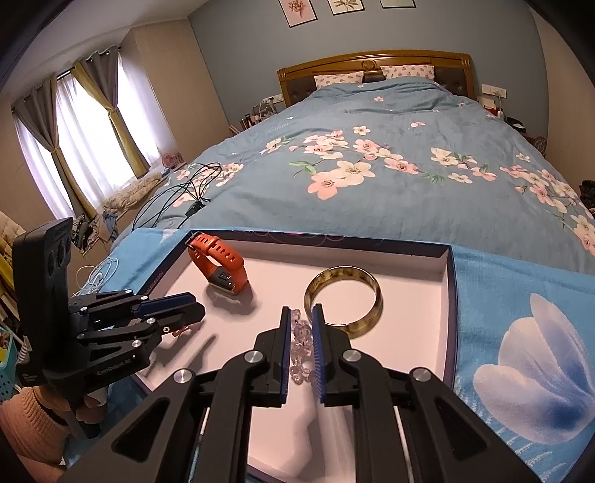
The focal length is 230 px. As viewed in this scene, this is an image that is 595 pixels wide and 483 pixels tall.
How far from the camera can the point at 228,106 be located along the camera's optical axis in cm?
229.3

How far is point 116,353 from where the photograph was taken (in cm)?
9.4

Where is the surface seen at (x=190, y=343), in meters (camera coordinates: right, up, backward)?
(-0.103, -0.082, -0.188)

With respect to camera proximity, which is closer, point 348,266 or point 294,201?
point 348,266

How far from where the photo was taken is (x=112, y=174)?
1.699 metres

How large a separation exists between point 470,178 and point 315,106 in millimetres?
1256

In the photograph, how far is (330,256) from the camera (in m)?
0.206

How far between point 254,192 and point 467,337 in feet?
1.541

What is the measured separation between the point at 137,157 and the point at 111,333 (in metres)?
2.611

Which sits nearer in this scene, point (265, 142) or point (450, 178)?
point (450, 178)

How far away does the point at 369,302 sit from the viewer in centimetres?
17.2

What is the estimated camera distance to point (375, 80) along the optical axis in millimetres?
1381

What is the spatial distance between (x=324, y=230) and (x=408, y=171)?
0.864ft

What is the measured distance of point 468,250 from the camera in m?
0.167

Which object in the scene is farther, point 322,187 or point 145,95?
point 145,95

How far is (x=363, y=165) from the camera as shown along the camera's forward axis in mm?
464

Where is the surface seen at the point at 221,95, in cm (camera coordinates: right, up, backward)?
(-95.5, 200.8, -219.5)
